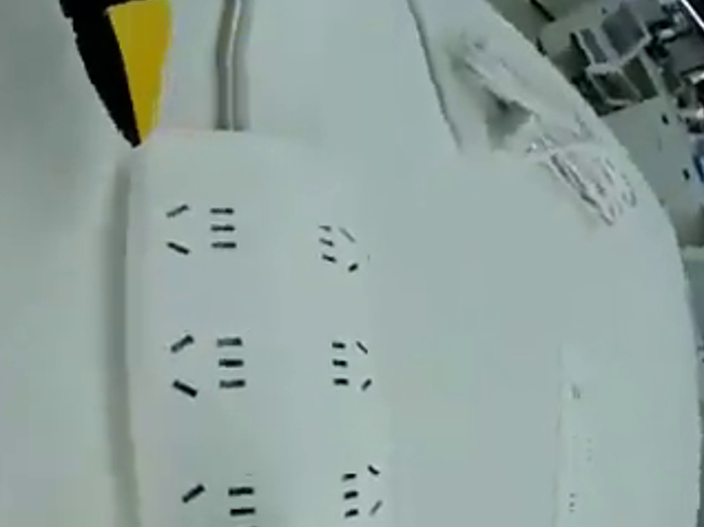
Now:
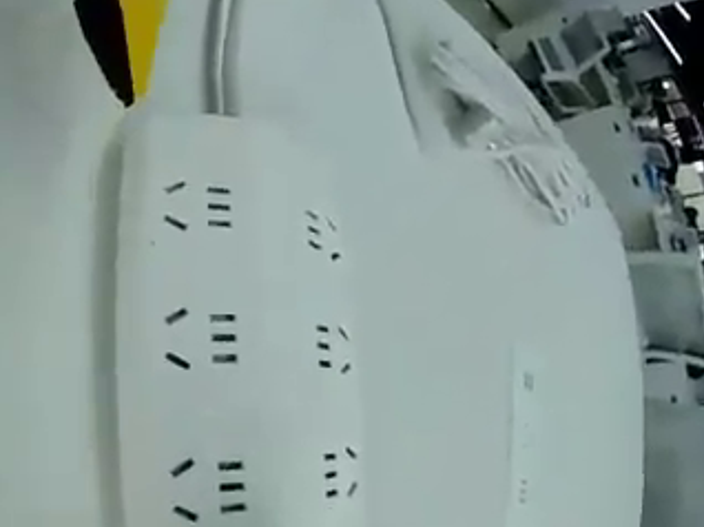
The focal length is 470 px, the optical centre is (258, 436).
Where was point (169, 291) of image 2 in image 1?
[173, 318]
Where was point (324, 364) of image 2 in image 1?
[341, 382]
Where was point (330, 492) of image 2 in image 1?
[351, 512]
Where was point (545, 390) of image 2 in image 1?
[594, 398]
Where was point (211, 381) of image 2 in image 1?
[219, 407]
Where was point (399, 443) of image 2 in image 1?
[432, 460]
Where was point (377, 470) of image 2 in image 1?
[405, 487]
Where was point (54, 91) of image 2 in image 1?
[63, 121]
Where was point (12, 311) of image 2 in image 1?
[29, 340]
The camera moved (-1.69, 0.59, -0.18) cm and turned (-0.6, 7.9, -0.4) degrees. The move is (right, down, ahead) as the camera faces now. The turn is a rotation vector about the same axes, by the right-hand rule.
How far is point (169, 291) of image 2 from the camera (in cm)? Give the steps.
Match in image 1: (173, 318)
Lens distortion: too large to triangulate
Estimated depth ≈ 13.7 cm
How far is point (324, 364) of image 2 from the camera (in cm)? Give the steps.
Match in image 1: (341, 382)
Lens distortion: small
Corrected for the turn = (341, 382) rotated by (0.6, -7.9, 0.4) degrees = (276, 378)
Shift in x = 276 - 324 = -48 px
Pixels from centre = 276 - 258 = 18 px
Depth = (focal length × move right - pixels from centre × move ahead) / shift = (470 × (-1.69) - 18 × (-0.18)) / (-48) = (-794.3 - (-3.24)) / (-48) = -791.06 / (-48) = 16.5 cm
